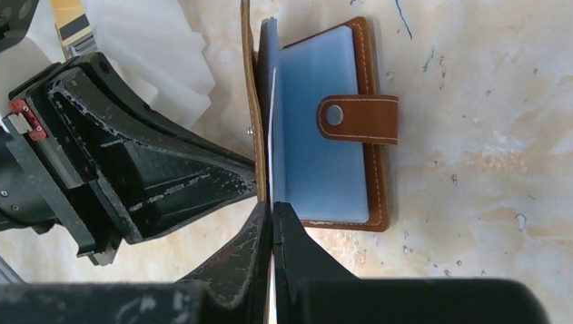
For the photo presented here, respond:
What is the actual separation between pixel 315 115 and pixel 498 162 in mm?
85

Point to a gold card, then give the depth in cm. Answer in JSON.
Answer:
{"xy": [69, 5], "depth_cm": 30.1}

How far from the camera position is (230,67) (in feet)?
0.861

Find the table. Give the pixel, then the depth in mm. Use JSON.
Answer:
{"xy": [537, 116], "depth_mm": 151}

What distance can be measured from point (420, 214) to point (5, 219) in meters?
0.216

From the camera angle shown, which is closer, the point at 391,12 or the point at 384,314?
the point at 384,314

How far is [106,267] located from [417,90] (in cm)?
35.7

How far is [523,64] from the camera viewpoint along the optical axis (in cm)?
15.2

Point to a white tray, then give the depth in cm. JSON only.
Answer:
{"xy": [137, 16], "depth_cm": 24.2}

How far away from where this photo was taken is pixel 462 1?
0.542ft

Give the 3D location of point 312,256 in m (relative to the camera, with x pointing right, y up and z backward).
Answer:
(0.006, -0.022, -0.093)

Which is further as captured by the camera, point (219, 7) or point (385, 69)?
point (219, 7)

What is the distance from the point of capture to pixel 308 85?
20.0cm

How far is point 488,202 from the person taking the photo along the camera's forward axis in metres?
0.164

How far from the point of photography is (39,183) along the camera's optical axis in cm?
18.8

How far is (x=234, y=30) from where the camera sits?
258 millimetres

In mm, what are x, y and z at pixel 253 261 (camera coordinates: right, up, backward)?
(-7, -23, -90)

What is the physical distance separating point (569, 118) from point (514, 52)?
0.033 metres

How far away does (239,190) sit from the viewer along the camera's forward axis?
230 mm

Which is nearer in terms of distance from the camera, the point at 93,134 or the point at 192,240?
the point at 93,134
